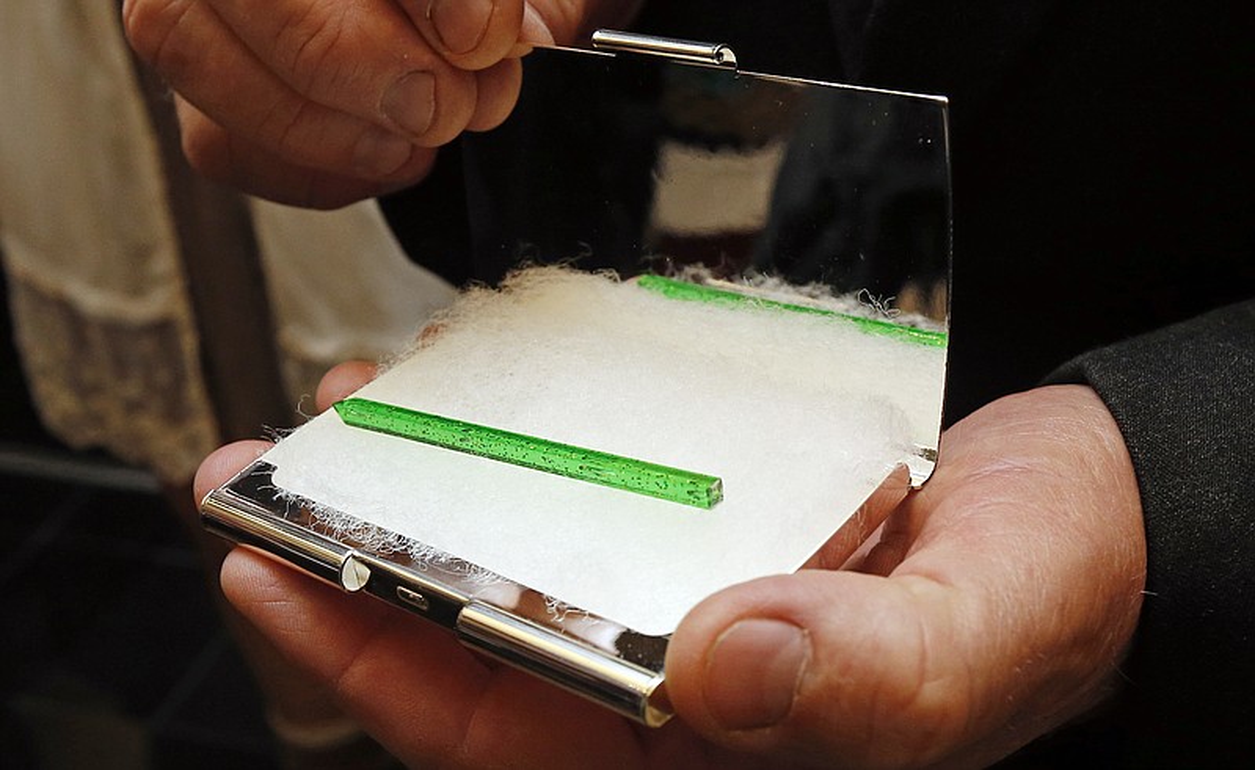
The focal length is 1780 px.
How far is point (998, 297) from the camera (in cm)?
31.6
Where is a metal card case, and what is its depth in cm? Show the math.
Location: (659, 214)
Edge pixels: (396, 602), (829, 88)
Size in pixels = sqrt((829 - 396)^2 + (602 - 88)^2) = 672 px
Physical size: about 11.2 cm
Depth = focal length * physical size / size in pixels = 1780 * 11.2 / 672 = 29.7 cm
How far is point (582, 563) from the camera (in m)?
0.252
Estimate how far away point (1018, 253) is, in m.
0.311
